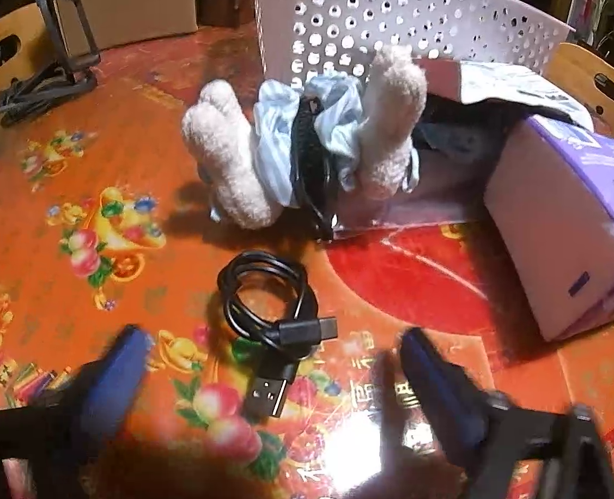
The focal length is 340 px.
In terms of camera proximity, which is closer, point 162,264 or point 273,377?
point 273,377

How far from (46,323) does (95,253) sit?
0.044 metres

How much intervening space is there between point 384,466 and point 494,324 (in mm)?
84

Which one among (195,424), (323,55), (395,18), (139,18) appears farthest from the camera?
(139,18)

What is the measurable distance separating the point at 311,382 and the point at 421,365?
0.042 metres

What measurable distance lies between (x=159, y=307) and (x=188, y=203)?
0.210ft

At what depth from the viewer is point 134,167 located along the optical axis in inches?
7.33

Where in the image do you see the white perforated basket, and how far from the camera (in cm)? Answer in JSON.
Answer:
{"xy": [390, 12], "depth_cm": 18.6}

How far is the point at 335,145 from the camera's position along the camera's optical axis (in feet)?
0.421

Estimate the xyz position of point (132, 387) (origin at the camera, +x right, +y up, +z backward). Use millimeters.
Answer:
(-54, -45, -90)

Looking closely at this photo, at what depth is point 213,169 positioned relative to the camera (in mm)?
128

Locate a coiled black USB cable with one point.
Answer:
(268, 306)

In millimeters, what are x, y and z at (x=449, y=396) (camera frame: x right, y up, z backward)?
(40, -40, -80)

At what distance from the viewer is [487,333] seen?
136 mm

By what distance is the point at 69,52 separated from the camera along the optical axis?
1.098ft

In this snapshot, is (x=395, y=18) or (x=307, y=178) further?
(x=395, y=18)

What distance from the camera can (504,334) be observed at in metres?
0.136

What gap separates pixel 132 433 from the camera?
0.095 meters

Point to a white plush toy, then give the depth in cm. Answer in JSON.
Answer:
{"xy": [238, 153], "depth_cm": 12.8}

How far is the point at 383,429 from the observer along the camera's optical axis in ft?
0.355
